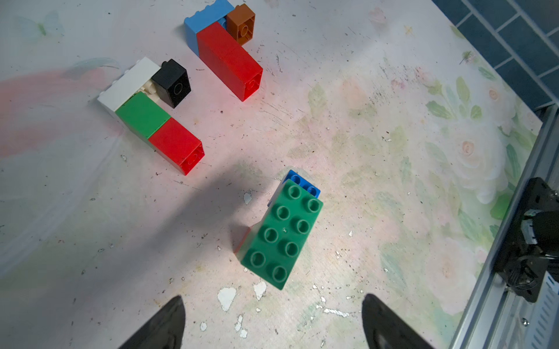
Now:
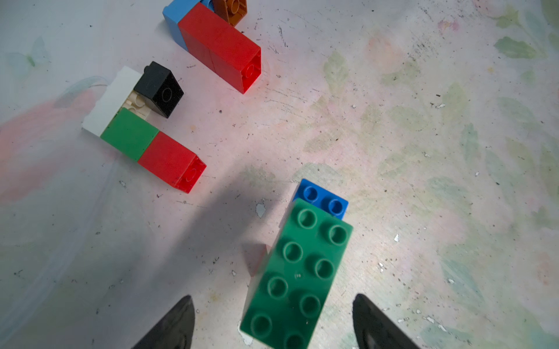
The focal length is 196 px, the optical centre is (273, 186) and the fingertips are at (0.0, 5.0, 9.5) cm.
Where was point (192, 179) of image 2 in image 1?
[192, 163]
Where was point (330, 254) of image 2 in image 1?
[308, 218]
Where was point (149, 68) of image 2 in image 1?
[167, 64]
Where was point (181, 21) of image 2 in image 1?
[199, 32]
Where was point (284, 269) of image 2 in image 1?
[275, 224]
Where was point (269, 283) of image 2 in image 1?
[265, 232]
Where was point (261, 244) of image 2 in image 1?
[245, 226]
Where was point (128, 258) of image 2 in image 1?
[121, 225]
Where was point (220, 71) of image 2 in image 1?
[225, 79]
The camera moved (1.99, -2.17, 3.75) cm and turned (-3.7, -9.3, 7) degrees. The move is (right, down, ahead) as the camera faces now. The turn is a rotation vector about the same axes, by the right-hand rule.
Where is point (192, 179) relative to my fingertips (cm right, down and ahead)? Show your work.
Same point in image 1: (192, 163)
Lens distortion: small
Without the rotation = (192, 163) rotated by (3.7, 9.3, -7) degrees = (224, 159)
Shift in x = 224 - 192 = 32 px
Pixels from centre = 224 - 273 = -49 px
Depth = (focal length × move right - pixels from centre × move ahead) / shift = (196 × 1.99 - (-49) × 3.75) / 32 = (390.04 - (-183.75)) / 32 = 573.79 / 32 = 17.9 cm
Right of the camera = (x - centre x) × depth / focal length = (192 - 273) × 17.9 / 196 = -7.4 cm
Down from the camera = (y - centre y) × depth / focal length = (179 - 186) × 17.9 / 196 = -0.6 cm
Offset = (right, down, depth) - fingertips = (-7.4, -0.6, 17.9) - (0.0, 5.0, 9.5) = (-7.4, -5.6, 8.4) cm
Between the fingers? no
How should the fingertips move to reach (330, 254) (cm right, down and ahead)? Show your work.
Same point in image 1: (308, 218)
Lens distortion: small
Without the rotation = (308, 218) rotated by (3.7, 9.3, -7) degrees = (345, 200)
Shift in y = 200 - 254 = -54 px
Pixels from centre = 200 - 186 = 14 px
Depth = (focal length × move down - pixels from centre × move ahead) / shift = (196 × (-2.17) - 14 × 3.75) / (-54) = (-425.32 - 52.5) / (-54) = -477.82 / (-54) = 8.8 cm
Right of the camera ≈ 2.6 cm
Down from the camera ≈ 2.9 cm
Offset = (right, down, depth) - fingertips = (2.6, 2.9, 8.8) - (0.0, 5.0, 9.5) = (2.6, -2.1, -0.7) cm
Between the fingers? no
